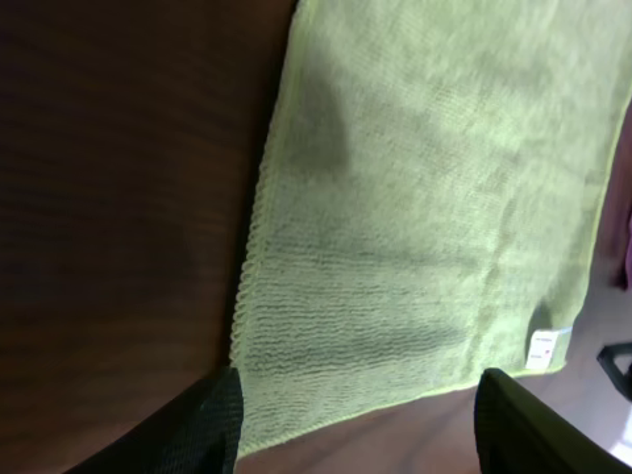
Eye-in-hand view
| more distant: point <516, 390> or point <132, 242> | Point <132, 242>. |
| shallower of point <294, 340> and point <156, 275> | Point <156, 275>. |
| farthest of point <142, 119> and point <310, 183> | Point <310, 183>. |
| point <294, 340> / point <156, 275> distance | 6 cm. |
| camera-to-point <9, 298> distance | 9 cm. |
